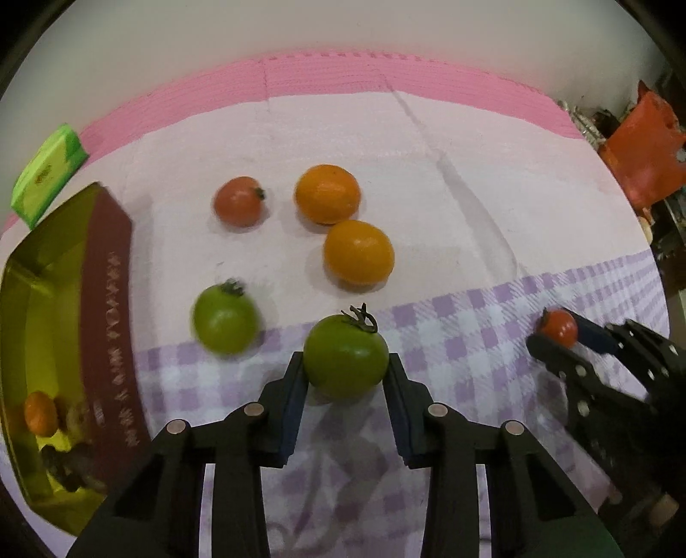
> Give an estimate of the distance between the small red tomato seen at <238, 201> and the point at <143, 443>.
155 mm.
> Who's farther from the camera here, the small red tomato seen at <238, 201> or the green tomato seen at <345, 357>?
The small red tomato.
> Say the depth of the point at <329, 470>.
114 mm.
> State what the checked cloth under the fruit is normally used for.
Covering a table
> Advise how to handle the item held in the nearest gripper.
Grip gently to avoid bruising it.
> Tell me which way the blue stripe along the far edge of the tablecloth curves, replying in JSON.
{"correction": "The stripe along the far edge is pink, not blue.", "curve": "It bows away from the camera, highest near the middle."}
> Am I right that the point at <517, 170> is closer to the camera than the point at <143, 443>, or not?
No.
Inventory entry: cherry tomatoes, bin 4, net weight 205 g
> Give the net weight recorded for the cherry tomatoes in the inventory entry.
205 g
